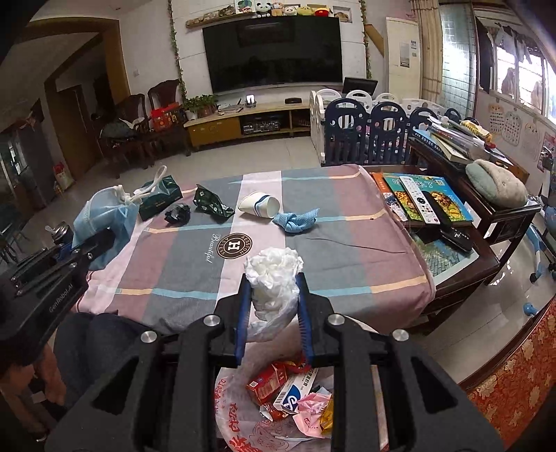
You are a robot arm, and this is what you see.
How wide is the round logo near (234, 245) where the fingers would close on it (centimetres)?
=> 8.2 centimetres
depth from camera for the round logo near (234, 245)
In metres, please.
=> 0.479 metres
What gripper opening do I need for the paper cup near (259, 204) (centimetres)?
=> 9.8 centimetres
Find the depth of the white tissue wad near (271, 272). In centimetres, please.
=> 10.9 centimetres
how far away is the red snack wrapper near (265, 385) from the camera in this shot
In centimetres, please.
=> 31.6 centimetres
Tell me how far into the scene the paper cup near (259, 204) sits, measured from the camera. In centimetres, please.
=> 51.5 centimetres
